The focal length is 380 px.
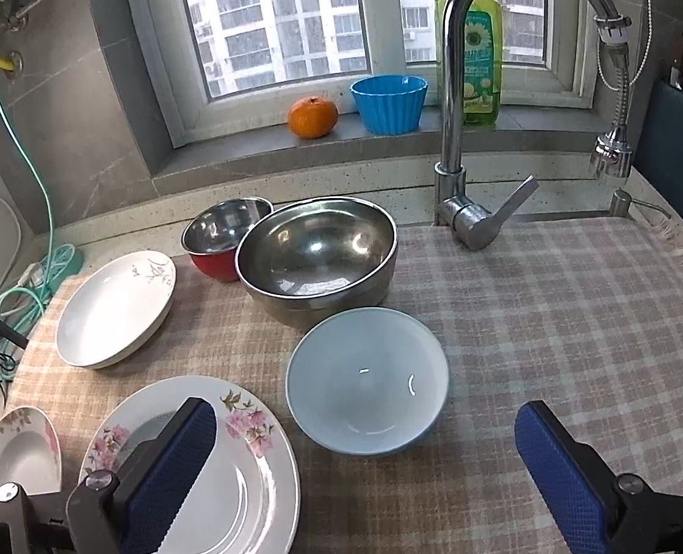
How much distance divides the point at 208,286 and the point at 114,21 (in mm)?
445

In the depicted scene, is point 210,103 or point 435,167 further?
point 210,103

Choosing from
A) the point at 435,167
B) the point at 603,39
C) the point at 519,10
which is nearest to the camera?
the point at 603,39

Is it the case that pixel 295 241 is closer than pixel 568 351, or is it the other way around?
pixel 568 351

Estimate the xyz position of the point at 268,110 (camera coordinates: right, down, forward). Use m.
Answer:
(-0.129, -0.290, 0.602)

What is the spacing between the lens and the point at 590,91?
0.55 m

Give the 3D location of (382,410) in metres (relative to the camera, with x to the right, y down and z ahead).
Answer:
(0.030, 0.099, 0.268)

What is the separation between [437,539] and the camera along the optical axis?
0.21 metres

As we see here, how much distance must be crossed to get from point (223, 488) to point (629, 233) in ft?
1.77

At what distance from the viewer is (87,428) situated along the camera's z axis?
0.998ft

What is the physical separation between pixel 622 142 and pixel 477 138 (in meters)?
0.24

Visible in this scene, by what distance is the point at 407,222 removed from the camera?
0.50 m

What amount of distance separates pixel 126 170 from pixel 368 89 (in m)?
0.42

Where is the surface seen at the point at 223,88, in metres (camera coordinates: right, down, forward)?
(-0.214, -0.340, 0.595)

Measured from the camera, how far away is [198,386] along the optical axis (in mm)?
296

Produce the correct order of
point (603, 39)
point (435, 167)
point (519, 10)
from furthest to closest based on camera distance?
point (519, 10) → point (435, 167) → point (603, 39)

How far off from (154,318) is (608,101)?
30.33 inches

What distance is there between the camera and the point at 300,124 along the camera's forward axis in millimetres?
522

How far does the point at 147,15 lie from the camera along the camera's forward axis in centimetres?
45.0

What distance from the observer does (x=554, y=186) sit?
20.90 inches

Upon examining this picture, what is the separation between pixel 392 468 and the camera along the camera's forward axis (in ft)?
0.82

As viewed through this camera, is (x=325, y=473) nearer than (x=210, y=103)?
Yes

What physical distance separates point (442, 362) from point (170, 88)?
2.053 feet
